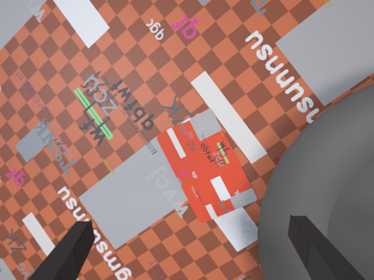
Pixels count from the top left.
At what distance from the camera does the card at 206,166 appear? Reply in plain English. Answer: The card at 206,166 sits 214 millimetres from the camera.
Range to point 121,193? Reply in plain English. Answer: In camera coordinates, point 121,193 has a depth of 234 millimetres.
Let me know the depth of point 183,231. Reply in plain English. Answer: From the look of it, point 183,231 is 225 millimetres from the camera.
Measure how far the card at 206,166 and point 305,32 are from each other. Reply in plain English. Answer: In the real scene, the card at 206,166 and point 305,32 are separated by 128 millimetres, point to point.
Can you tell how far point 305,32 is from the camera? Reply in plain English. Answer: The z-distance from the camera to point 305,32 is 190 millimetres.
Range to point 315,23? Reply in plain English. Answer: Measured from the camera, point 315,23 is 188 millimetres away.
